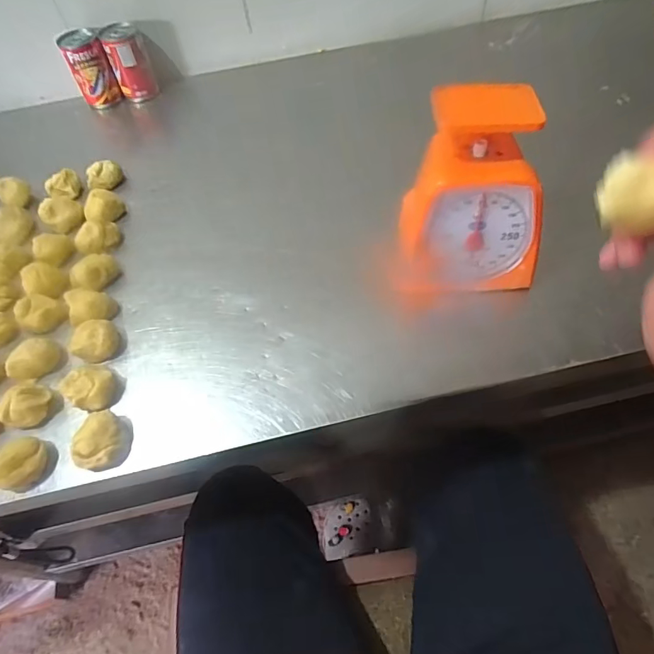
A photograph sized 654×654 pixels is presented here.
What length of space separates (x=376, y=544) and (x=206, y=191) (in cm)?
81.0

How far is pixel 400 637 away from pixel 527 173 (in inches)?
21.18

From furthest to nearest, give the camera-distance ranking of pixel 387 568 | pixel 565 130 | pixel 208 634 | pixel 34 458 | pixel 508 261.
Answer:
pixel 387 568 → pixel 565 130 → pixel 208 634 → pixel 508 261 → pixel 34 458

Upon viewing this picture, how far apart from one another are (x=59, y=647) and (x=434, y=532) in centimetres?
92.6

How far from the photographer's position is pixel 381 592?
59.4 cm

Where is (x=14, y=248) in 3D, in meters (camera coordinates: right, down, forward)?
(-0.346, -0.087, 0.507)

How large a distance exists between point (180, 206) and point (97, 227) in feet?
0.317

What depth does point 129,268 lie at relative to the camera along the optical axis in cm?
50.2

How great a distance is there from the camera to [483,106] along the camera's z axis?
34.8 cm

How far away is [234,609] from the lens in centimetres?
50.9

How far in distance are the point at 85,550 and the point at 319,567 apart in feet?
2.000

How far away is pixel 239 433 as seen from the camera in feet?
1.294

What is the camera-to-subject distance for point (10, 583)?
91.4 cm

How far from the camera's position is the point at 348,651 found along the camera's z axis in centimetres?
49.0

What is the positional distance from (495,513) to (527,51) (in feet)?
2.104

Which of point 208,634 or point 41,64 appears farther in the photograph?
point 41,64

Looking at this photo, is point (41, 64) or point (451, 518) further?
point (41, 64)

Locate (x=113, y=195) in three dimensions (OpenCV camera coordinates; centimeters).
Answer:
(-24.8, -15.2, 53.0)

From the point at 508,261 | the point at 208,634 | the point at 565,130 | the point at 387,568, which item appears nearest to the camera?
the point at 508,261

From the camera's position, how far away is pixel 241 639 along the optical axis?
1.606 feet

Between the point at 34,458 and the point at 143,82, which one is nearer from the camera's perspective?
the point at 34,458

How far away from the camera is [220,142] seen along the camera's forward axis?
62.1 cm

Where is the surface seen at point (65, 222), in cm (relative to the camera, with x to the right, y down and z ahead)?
(-30.4, -12.1, 53.1)
